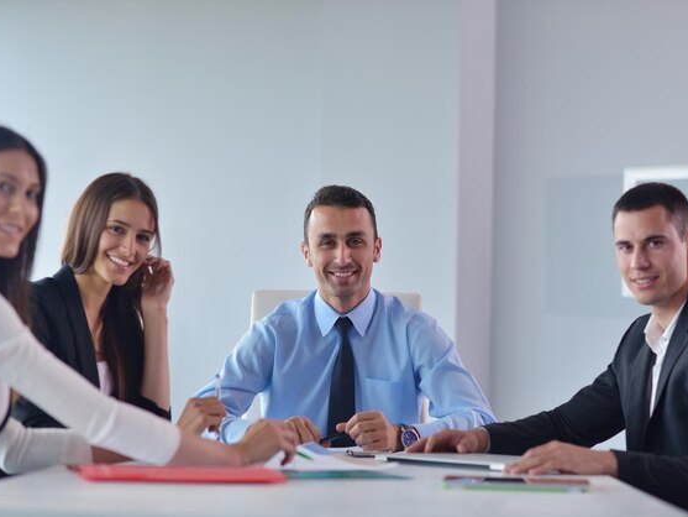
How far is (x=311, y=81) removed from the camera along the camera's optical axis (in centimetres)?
497

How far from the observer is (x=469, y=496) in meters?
1.50

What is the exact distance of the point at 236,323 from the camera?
16.4 feet

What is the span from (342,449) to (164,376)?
0.77m

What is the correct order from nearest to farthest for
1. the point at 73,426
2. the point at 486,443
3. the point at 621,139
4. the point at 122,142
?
the point at 73,426 < the point at 486,443 < the point at 621,139 < the point at 122,142

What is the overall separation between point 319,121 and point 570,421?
266 centimetres

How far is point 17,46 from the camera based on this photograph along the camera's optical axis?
5527 mm

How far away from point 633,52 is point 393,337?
2218 millimetres

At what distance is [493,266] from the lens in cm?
467

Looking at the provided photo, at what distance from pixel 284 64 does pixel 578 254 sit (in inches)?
68.0

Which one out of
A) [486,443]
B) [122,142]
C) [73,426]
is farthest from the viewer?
[122,142]

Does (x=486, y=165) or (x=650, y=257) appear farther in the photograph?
(x=486, y=165)

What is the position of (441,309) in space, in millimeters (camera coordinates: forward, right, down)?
(4480, 437, 230)

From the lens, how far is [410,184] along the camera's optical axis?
4579mm

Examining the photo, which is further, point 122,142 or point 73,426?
point 122,142

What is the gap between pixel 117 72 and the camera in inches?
211

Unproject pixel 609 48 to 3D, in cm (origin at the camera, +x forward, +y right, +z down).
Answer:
(451, 120, -95)

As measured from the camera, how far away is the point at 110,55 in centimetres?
537

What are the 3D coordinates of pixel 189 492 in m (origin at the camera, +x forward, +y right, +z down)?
(1.44, -0.22, 0.34)

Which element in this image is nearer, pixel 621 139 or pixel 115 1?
pixel 621 139

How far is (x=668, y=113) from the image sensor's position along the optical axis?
14.4 feet

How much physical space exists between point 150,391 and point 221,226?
231 cm

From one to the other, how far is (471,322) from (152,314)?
197 centimetres
